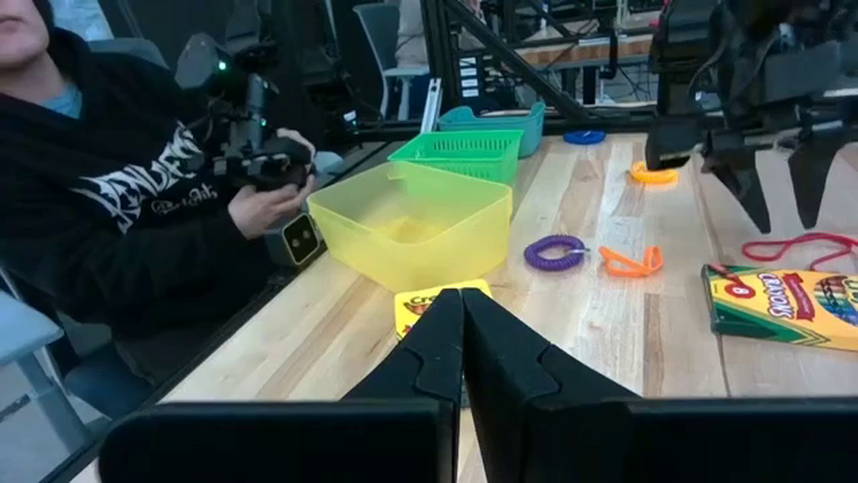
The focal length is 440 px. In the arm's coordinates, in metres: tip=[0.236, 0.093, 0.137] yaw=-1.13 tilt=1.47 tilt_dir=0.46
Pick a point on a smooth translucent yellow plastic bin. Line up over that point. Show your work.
Smooth translucent yellow plastic bin: pixel (412, 220)
Where the gripper would land: below the picture
Gap right in the picture ≈ -0.057 m
Gap up in the picture ≈ 0.375 m
Picture right, in the arm's axes = (cos(yaw), sin(yaw)) = (cos(-1.13), sin(-1.13)) = (0.427, -0.904)
Picture up, in the arm's axes = (-sin(yaw), cos(yaw)) = (0.904, 0.427)
Move = gap right · picture right + gap up · picture up = -0.057 · (0.427, -0.904) + 0.375 · (0.904, 0.427) = (0.315, 0.212) m
New position = tip + move = (0.236, 0.093) + (0.315, 0.212) = (0.551, 0.305) m
Length of the move = √(0.315² + 0.212²) = 0.380 m
Lined up before moving (within 0.02 m)? 0.380 ≥ 0.02, so no
